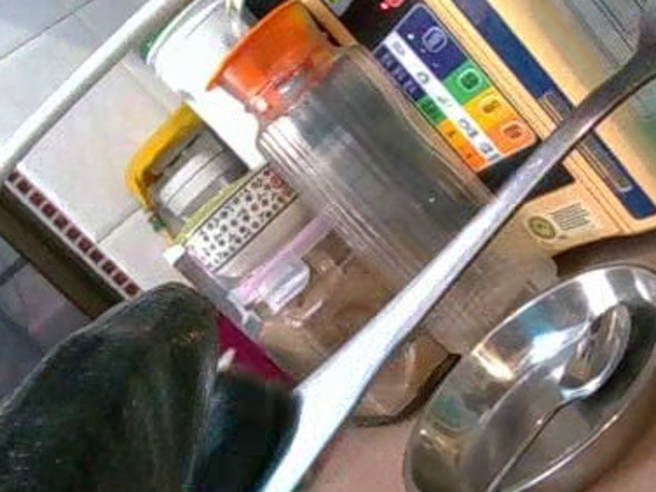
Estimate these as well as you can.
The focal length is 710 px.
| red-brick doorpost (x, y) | No red-brick doorpost in this image. |
| closer one (point (117, 2), the spoon located at (604, 349)) | The spoon located at (604, 349). |
